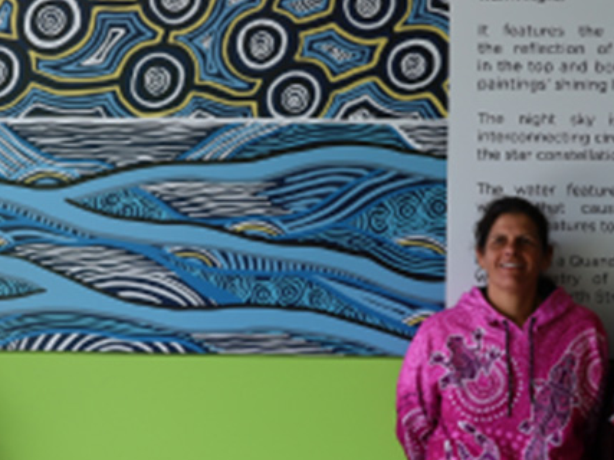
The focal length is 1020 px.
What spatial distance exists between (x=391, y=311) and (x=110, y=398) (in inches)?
35.0

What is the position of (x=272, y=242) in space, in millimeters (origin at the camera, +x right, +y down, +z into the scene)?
(-104, 37, 3042)

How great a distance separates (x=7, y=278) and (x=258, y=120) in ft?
2.95

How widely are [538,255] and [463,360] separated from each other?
1.12ft

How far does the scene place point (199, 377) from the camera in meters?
3.04

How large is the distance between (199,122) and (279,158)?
265 mm

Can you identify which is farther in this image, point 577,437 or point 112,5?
point 112,5

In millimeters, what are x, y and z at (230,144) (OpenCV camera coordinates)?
(-228, -256, 3039)

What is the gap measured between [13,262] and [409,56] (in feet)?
4.40

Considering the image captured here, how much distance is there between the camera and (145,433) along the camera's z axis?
3053 mm

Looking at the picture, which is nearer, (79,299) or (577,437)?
(577,437)

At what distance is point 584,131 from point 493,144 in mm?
267

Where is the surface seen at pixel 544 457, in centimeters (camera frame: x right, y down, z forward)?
(57, 55, 249)

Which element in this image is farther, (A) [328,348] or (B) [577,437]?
(A) [328,348]

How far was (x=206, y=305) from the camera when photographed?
10.00ft

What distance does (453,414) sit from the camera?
255cm

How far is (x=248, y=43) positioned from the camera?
10.0 feet

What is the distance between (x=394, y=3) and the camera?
3.06 m

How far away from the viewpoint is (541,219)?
8.84ft

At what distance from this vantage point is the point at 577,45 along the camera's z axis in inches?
121

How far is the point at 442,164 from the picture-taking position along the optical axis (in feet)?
10.0
